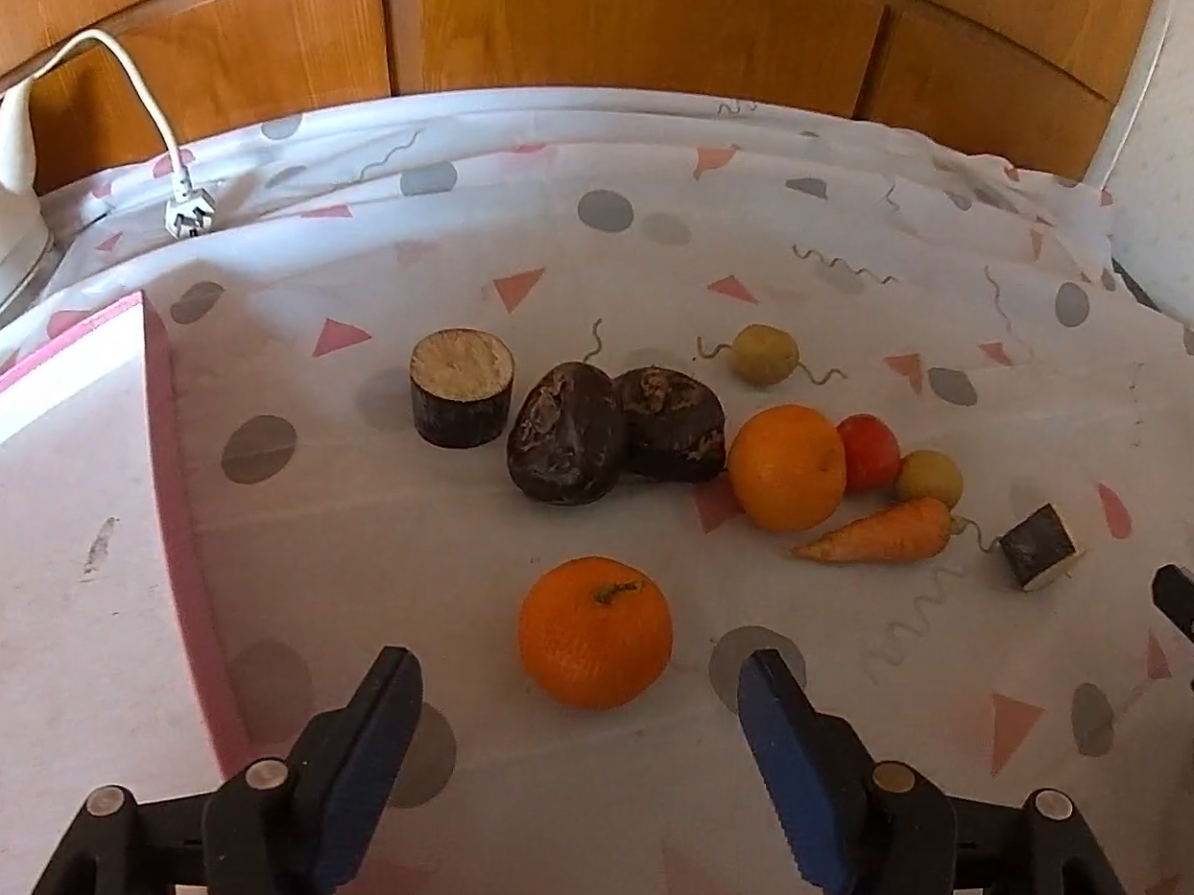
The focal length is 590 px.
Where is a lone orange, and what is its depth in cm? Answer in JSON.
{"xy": [595, 630], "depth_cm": 13.4}
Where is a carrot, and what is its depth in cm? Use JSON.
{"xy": [875, 531], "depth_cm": 17.9}
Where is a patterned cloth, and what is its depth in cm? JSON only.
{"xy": [583, 236], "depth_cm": 28.0}
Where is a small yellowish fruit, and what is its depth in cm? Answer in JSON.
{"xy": [930, 478], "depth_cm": 18.7}
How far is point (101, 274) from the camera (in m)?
0.224
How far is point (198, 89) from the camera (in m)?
0.281
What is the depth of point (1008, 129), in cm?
39.6
